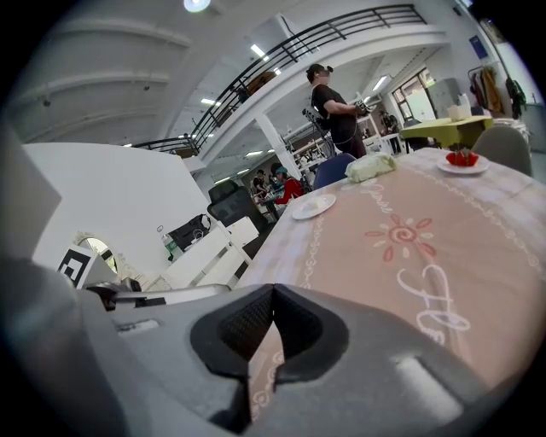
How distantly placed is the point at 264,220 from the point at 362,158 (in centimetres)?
114.7

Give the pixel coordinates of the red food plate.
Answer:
(461,160)

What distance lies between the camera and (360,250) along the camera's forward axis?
0.173 metres

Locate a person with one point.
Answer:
(328, 106)

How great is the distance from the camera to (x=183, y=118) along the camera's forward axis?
3002mm

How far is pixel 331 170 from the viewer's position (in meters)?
0.887

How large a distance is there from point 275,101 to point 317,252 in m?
3.147

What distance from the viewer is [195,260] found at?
0.443 m

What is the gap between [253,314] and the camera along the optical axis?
0.073 m

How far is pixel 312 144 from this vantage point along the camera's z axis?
2.629m

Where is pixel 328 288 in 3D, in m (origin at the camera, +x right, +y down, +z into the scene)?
(0.070, 0.093, 0.150)

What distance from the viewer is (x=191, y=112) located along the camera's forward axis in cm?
294.2

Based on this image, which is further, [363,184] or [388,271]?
[363,184]

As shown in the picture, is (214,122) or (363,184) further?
(214,122)

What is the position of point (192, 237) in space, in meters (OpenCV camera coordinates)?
(-0.788, 0.184, 1.109)

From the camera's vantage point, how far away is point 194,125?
326.2cm

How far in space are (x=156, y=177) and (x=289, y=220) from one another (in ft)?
6.106

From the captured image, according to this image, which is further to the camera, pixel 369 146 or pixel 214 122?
pixel 214 122

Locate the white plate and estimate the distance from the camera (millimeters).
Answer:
(314, 206), 405 millimeters

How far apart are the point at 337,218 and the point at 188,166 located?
401.7 cm
